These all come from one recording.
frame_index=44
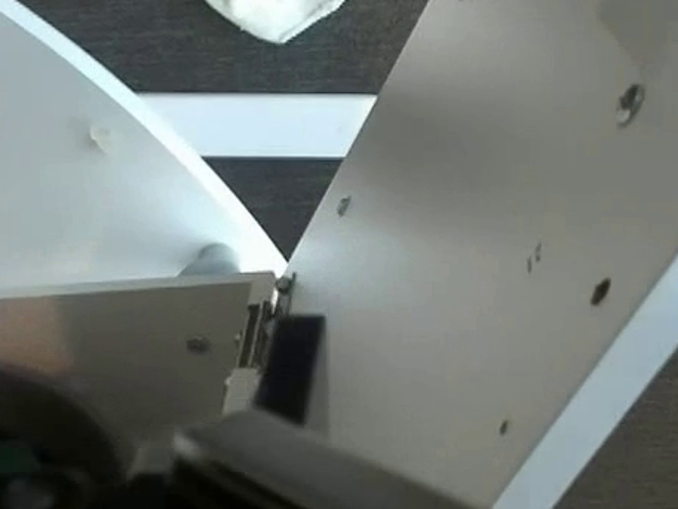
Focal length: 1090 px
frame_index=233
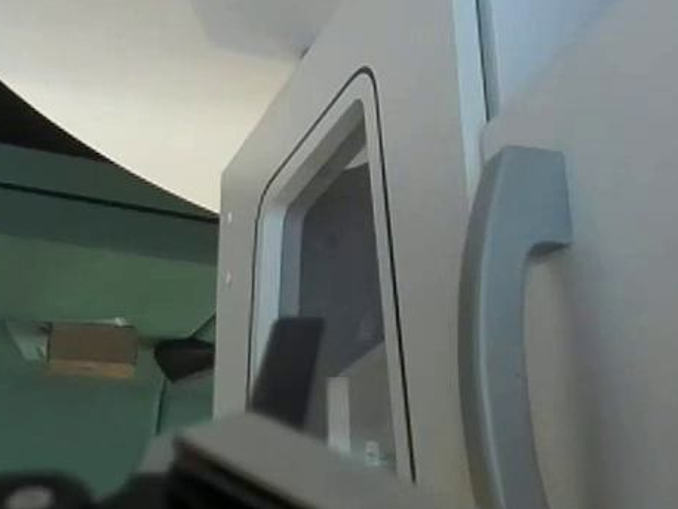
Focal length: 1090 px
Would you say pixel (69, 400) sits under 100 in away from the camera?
yes
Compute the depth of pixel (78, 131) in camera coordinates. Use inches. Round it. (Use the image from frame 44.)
The z-distance from the camera to pixel (78, 131) is 22 in.
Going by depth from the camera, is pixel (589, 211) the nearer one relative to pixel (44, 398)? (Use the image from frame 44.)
yes
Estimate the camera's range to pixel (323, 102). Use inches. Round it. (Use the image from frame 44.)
The camera depth at pixel (323, 102) is 57 in.
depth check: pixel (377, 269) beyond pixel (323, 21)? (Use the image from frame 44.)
no
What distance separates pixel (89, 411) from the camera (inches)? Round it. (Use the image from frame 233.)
Pixel (89, 411) is at a depth of 80 in.
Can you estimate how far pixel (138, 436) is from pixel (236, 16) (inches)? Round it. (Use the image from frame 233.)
distance from pixel (236, 16) to pixel (138, 436) is roughly 62 in
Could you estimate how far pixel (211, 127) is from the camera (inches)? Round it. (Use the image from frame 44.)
In camera coordinates, pixel (211, 127) has a depth of 58 in.
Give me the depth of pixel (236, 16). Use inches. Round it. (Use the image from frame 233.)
Pixel (236, 16) lies at roughly 23 in from the camera.
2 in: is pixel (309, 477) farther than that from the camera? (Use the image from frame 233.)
yes
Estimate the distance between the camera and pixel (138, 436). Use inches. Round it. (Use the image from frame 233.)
The camera depth at pixel (138, 436) is 80 in.
